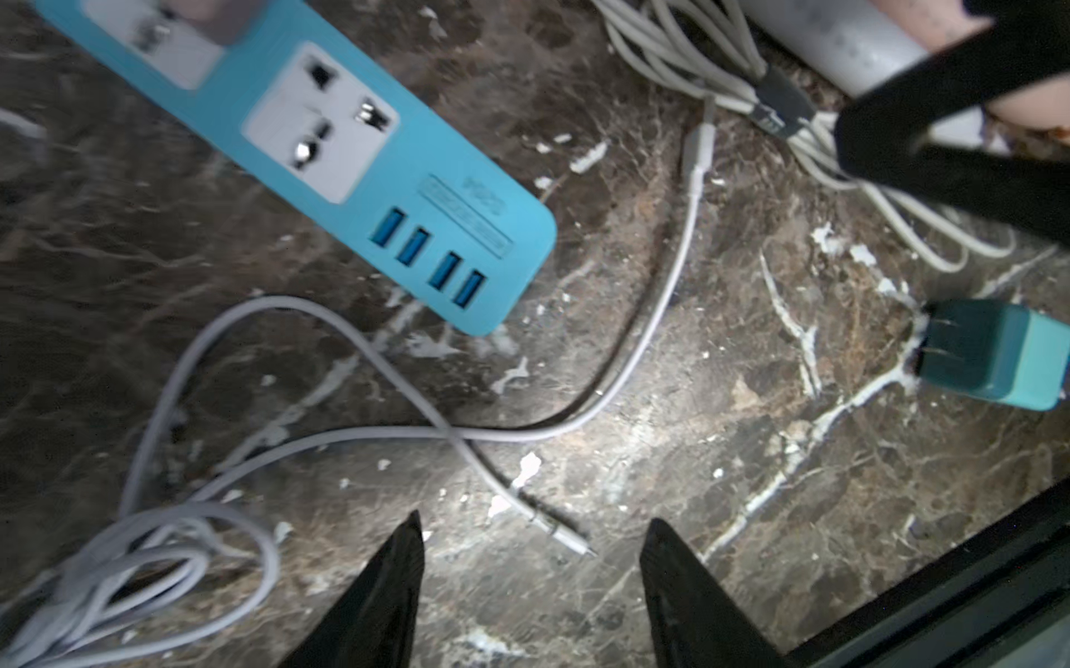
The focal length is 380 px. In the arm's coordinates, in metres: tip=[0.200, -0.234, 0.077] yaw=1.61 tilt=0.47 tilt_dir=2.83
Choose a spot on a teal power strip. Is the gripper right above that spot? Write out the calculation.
Teal power strip: pixel (324, 145)
Where the gripper would land: (500, 446)
Gap right in the picture ≈ -0.057 m
Gap up in the picture ≈ 0.102 m
Picture right, in the arm's axes = (cos(yaw), sin(yaw)) = (cos(1.61), sin(1.61)) = (-0.039, 0.999)
Picture up, in the arm's axes = (-sin(yaw), cos(yaw)) = (-0.999, -0.039)
Move = gap right · picture right + gap up · picture up = -0.057 · (-0.039, 0.999) + 0.102 · (-0.999, -0.039) = (-0.100, -0.061) m
Goal = tip + move = (0.200, -0.234) + (-0.100, -0.061) = (0.100, -0.295) m
Length of the move = √((-0.100)² + (-0.061)²) = 0.117 m
Lined up (within 0.02 m)? 0.117 ≥ 0.02, so no
